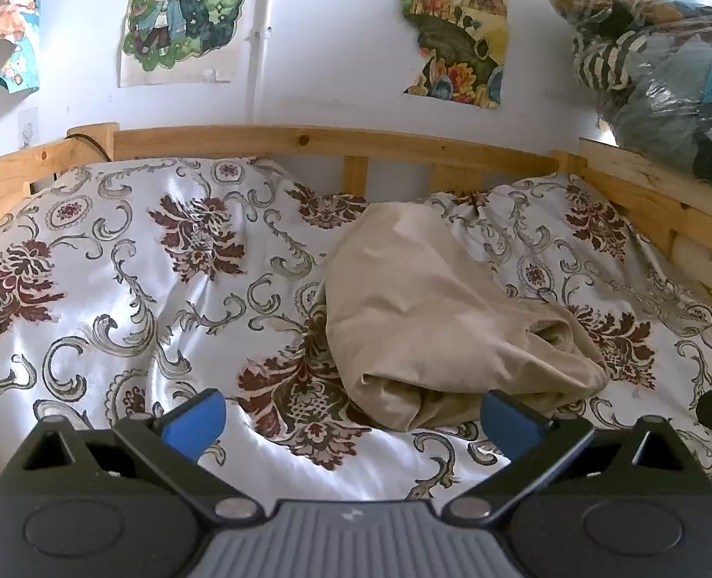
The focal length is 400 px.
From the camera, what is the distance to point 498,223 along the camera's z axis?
699 millimetres

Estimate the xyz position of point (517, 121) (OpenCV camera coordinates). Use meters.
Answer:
(0.396, -0.414, 0.860)

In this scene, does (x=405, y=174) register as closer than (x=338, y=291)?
No

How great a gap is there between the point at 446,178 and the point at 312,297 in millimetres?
476

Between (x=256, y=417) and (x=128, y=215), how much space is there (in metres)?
0.332

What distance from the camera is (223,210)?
595mm

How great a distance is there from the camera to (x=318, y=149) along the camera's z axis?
75.2 centimetres

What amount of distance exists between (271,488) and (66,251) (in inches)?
14.22

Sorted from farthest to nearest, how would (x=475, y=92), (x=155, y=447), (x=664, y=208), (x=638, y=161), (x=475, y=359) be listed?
(x=475, y=92), (x=638, y=161), (x=664, y=208), (x=475, y=359), (x=155, y=447)

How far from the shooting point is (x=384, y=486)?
27.3 cm

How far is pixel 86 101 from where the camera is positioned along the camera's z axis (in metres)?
0.651

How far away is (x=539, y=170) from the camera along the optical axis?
84.7 centimetres

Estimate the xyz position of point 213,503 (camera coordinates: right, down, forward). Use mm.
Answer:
(-25, 38, 59)

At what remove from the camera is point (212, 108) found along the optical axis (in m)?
0.730

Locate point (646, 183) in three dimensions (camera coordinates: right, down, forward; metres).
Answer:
(0.616, -0.226, 0.657)

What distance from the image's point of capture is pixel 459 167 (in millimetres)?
820

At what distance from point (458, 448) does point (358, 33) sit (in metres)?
0.798

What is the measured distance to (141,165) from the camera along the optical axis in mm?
561

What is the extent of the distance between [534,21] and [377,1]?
0.403 meters

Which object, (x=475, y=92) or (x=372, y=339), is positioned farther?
(x=475, y=92)

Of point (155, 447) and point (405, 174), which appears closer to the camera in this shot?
point (155, 447)

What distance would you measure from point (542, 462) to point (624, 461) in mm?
19

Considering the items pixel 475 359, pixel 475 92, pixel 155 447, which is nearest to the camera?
pixel 155 447
